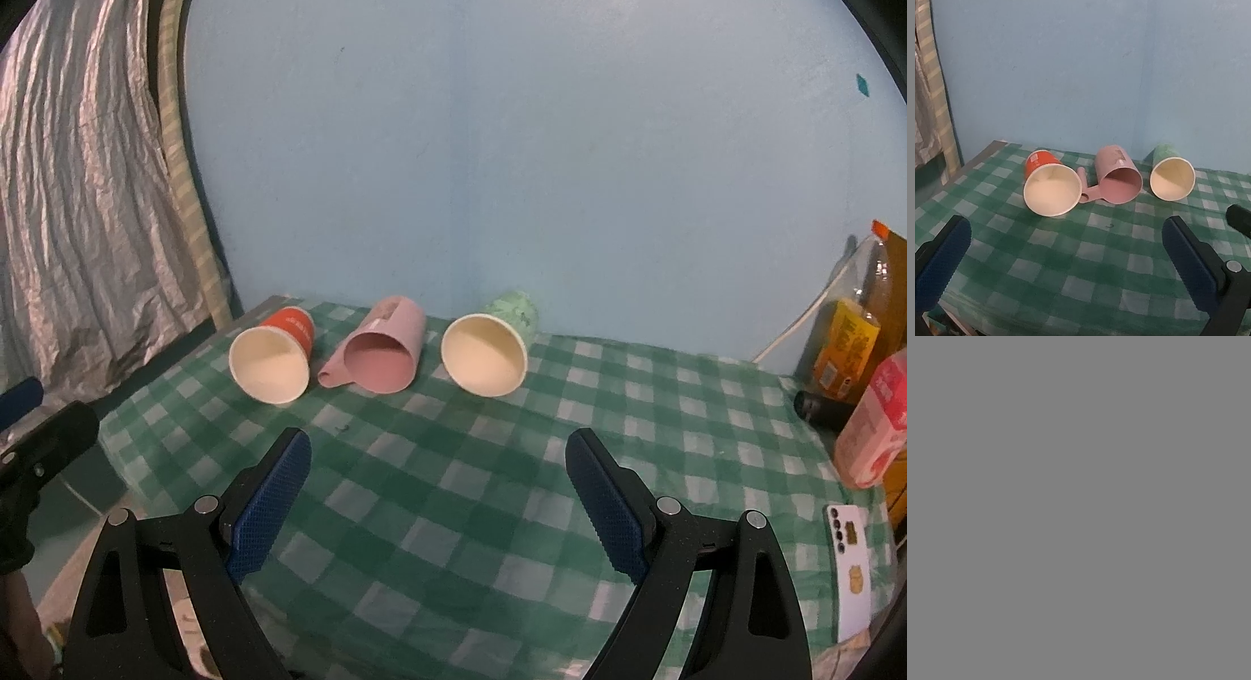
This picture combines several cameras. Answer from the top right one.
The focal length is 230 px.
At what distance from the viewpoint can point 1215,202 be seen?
1.396ft

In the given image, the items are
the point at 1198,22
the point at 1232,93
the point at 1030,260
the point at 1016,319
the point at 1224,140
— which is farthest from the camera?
the point at 1224,140

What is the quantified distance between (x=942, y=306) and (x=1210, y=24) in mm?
673

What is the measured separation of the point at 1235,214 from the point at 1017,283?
243 millimetres

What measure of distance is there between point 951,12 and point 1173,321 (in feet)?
2.472

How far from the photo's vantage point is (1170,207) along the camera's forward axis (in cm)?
40.6

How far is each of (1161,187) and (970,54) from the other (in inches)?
21.27

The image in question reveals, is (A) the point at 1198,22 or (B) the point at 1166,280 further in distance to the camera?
(A) the point at 1198,22

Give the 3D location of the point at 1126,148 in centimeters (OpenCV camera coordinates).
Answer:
(10.4, -4.5, 54.2)

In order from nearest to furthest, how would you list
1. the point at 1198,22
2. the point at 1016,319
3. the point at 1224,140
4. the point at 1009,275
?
the point at 1016,319
the point at 1009,275
the point at 1198,22
the point at 1224,140

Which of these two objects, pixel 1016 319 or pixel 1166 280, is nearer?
pixel 1016 319

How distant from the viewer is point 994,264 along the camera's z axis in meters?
0.264

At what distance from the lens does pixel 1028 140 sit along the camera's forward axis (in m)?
0.567

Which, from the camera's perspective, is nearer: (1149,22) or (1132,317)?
(1132,317)

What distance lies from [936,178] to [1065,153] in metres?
0.461

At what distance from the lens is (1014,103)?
0.524 m

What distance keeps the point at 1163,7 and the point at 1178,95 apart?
7.66 inches

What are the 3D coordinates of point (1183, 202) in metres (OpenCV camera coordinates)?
(0.197, 0.070, 0.420)

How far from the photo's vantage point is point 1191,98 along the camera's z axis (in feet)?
1.511

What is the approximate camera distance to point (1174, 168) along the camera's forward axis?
42.9 cm

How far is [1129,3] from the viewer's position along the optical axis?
37.9 cm

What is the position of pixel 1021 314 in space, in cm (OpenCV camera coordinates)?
(-6.4, 16.4, 21.2)

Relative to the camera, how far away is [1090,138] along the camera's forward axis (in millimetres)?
542
